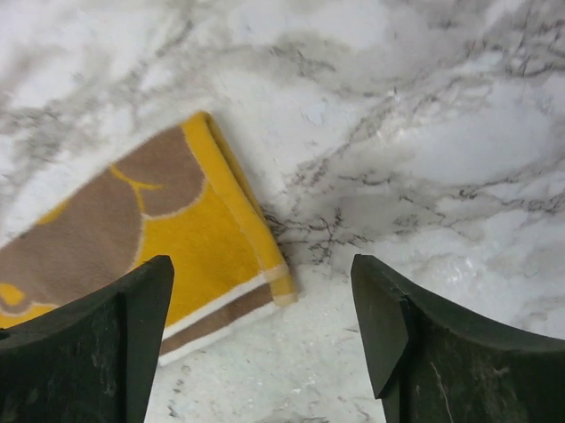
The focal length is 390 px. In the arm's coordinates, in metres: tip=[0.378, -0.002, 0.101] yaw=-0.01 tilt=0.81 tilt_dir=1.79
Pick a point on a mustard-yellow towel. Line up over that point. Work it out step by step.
Mustard-yellow towel: at (168, 203)
Spot straight below the gripper: (302, 232)
Gap right in the image ≈ -0.082 m
Gap up in the image ≈ 0.017 m
Image right, in the arm's axes = (cos(yaw), sin(yaw)) = (cos(-0.01), sin(-0.01)) = (1.000, -0.010)
Image up, in the arm's axes = (-sin(yaw), cos(yaw)) = (0.010, 1.000)
Move = gap right × image right + gap up × image up = -0.082 × (1.000, -0.010) + 0.017 × (0.010, 1.000) = (-0.082, 0.018) m
New position = tip + move = (0.378, -0.002) + (-0.082, 0.018) = (0.296, 0.016) m
Length of the move = √((-0.082)² + 0.018²) = 0.084 m
Lined up already (within 0.02 m)? 0.084 ≥ 0.02, so no
